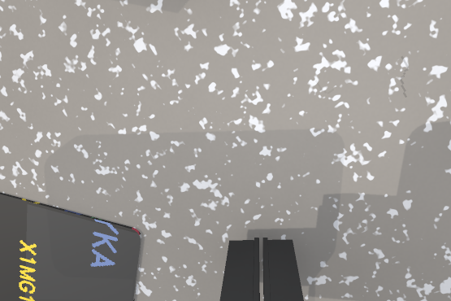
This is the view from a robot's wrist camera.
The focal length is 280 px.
The approach-axis offset between the TCP and the card is 8 millimetres.
For point 244,110 versus point 49,211, the item nearer the tool tip is point 244,110.
The fingertips would draw even with point 28,101 after a forward move of 13 millimetres.
In the plane perpendicular to the gripper's axis, the tool must move to align with the card by 59 millimetres left and 9 millimetres down.
In this image, point 28,101 sits on the gripper's left.
